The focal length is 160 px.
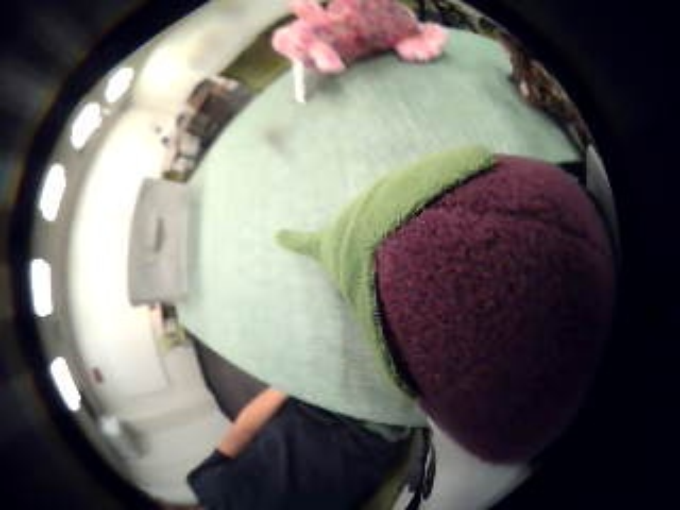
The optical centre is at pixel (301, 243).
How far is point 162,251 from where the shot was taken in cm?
31.4
